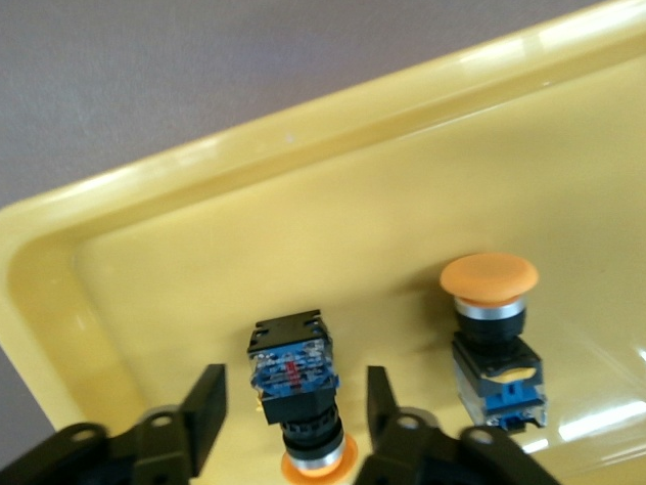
Query: Under 6.7 cm from the camera, point [612, 67]? True or false?
Result: false
Query: How far away from the viewer does point [386, 423] sit?
Result: I'd estimate 11.7 cm.
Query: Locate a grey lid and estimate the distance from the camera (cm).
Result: I can't find the grey lid in this picture.
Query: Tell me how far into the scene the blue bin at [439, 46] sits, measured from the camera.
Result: I don't see any blue bin in this image.
Query: Does this frame include the yellow tray? True or false?
Result: true
